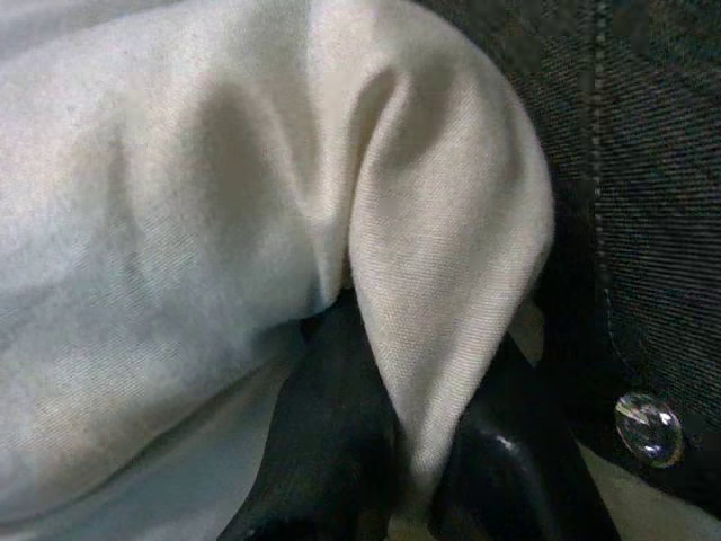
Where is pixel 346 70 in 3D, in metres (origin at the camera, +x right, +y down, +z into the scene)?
(-0.002, -0.028, 0.064)

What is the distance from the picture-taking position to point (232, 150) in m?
0.06

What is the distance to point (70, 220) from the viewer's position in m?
0.06

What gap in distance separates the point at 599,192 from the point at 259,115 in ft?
0.18

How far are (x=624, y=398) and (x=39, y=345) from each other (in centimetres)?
9.6

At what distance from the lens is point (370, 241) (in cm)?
6.1

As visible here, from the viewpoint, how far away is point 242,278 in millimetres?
64

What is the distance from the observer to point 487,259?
0.200 feet

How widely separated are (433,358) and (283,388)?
2.1cm

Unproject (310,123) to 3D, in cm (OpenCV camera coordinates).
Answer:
(-0.8, -2.1, 6.6)

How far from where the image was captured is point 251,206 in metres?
0.06

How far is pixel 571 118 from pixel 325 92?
4.0cm

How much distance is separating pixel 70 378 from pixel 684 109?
9.5 cm

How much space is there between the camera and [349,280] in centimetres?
6.9

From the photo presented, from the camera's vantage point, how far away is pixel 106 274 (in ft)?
0.20

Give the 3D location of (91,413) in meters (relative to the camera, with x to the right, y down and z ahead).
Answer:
(-0.040, 0.022, 0.068)

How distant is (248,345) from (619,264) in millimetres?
62

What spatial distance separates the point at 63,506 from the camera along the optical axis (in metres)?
0.08
